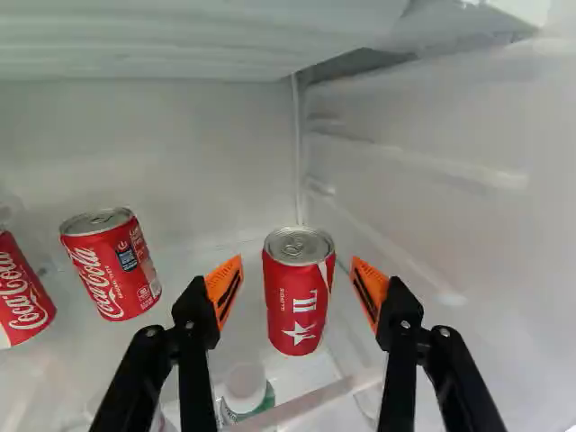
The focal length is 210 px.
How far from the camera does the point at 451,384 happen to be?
94 mm

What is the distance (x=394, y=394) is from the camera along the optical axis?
86mm

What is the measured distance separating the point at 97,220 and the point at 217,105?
0.211 meters

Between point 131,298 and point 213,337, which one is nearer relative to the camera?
point 213,337

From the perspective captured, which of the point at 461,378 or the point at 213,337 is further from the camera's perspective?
the point at 213,337

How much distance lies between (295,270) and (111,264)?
16.8 cm

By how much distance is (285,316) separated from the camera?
175 mm

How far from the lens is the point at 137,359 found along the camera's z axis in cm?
10.0

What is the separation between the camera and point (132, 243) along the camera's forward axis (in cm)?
20.2

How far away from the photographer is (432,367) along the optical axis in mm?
110

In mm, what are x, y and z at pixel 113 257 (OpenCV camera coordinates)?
(-163, 29, 190)

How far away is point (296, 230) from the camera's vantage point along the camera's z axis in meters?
0.191

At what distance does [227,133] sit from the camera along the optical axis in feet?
1.053

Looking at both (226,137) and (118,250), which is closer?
(118,250)

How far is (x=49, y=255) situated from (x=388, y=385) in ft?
1.380

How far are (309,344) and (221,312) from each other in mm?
91

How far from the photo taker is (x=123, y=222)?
0.639ft

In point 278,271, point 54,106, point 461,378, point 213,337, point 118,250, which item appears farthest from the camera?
point 54,106

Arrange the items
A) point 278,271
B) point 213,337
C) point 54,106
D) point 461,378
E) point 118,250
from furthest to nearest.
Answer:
point 54,106, point 118,250, point 278,271, point 213,337, point 461,378

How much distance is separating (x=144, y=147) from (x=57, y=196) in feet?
0.412

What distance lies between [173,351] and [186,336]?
0.036 ft

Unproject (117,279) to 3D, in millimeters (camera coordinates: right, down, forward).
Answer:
(-165, 50, 196)

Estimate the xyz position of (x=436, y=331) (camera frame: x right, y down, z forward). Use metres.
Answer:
(0.076, 0.057, 0.115)
